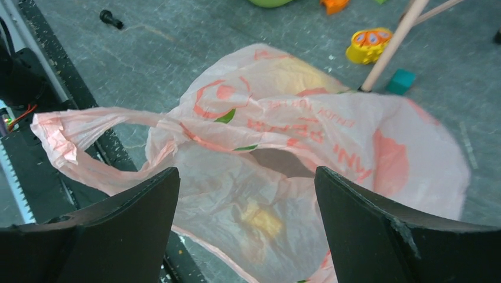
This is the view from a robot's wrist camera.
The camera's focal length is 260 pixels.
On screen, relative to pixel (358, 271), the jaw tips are higher.
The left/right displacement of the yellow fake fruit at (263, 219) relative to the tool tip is 1.8 centimeters right.
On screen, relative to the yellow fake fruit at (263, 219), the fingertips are higher.
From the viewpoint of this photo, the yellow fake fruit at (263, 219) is 30.8 centimeters away.
